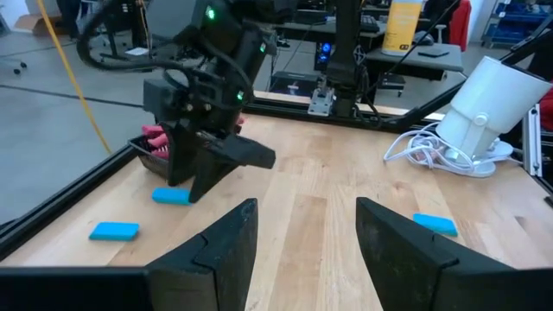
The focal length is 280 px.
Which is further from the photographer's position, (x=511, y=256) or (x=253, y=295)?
(x=511, y=256)

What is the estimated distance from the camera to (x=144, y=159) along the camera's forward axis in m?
0.449

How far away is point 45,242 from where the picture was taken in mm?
332

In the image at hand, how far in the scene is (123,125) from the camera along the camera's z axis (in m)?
2.571

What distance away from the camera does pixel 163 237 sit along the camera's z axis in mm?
350

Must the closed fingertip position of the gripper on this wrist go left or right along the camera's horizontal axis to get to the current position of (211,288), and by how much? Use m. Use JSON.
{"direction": "left", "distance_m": 0.024}

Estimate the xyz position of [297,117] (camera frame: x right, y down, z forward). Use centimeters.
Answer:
(4.6, -9.9, 68.5)

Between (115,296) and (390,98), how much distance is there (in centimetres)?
349.5

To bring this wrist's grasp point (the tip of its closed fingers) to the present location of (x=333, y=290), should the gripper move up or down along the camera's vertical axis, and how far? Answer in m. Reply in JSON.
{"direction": "down", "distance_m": 0.123}

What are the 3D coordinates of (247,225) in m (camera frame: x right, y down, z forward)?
(-0.009, 0.020, 0.084)

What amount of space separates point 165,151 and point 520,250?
515mm

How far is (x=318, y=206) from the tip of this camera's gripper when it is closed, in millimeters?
315

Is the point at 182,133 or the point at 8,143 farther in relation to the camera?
the point at 8,143

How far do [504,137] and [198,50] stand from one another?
25.60 inches

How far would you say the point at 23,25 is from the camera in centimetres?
495.9

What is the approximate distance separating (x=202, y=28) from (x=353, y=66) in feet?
1.387

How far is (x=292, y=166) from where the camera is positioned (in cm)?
50.8

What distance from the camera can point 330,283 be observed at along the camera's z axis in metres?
0.305

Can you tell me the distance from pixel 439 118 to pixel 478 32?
5.455m

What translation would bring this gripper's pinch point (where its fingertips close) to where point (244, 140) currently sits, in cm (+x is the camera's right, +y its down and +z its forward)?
(-4.5, -3.7, 17.2)

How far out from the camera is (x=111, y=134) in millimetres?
2425

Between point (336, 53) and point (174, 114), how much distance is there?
429 millimetres

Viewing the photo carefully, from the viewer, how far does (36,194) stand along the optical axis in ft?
5.564

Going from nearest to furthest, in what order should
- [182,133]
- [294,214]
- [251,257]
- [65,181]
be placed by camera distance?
[251,257]
[182,133]
[294,214]
[65,181]

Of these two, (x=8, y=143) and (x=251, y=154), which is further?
(x=8, y=143)

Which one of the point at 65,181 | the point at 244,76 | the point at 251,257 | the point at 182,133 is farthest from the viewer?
the point at 65,181

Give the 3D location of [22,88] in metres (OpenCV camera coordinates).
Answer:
(-2.996, -0.817, 3.243)
